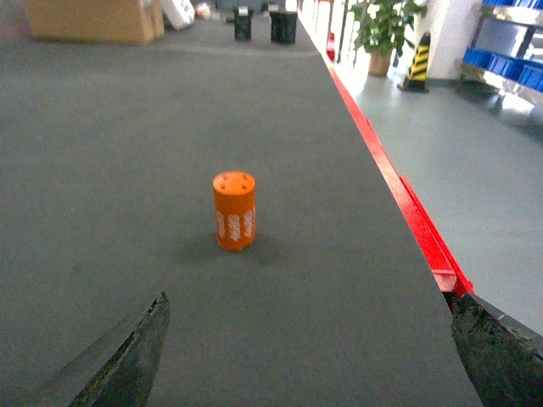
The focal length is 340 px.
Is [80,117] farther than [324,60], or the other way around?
[324,60]

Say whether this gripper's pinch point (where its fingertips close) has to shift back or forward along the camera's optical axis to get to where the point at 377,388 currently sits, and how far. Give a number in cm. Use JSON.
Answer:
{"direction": "forward", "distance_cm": 17.9}

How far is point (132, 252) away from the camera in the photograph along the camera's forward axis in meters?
0.39

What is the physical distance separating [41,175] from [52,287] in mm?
263

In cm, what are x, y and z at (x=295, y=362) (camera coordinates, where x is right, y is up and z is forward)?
(1.5, -13.1, 29.4)

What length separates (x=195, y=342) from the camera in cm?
30.4

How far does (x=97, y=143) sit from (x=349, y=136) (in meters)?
0.49

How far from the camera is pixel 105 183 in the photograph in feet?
1.68

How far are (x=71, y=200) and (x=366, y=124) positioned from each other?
0.61 meters

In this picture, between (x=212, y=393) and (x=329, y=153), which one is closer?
(x=212, y=393)

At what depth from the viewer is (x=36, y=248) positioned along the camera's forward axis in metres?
0.39

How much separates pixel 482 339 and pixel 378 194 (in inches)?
17.96

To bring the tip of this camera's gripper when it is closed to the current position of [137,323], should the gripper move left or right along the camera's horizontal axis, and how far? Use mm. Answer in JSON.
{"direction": "left", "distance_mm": 43}

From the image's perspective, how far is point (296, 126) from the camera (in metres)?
0.75

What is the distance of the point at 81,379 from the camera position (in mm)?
69

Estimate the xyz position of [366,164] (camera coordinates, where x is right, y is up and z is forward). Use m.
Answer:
(0.158, 0.085, 0.614)

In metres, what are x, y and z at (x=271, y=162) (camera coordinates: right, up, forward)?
(-0.012, 0.086, 0.597)

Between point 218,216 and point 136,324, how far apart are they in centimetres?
29.9

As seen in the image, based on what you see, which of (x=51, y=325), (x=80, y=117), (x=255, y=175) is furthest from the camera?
(x=80, y=117)

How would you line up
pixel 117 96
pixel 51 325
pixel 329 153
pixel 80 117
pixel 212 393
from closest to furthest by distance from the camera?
pixel 212 393, pixel 51 325, pixel 329 153, pixel 80 117, pixel 117 96

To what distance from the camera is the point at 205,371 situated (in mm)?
285

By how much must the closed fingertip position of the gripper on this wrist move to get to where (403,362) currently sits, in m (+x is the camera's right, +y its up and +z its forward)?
(0.101, -0.110, 0.198)

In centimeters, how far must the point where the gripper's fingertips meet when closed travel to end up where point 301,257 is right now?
29.9

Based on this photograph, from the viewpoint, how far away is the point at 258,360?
294 mm

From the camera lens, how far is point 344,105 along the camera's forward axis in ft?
2.88

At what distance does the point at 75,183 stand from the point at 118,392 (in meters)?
0.52
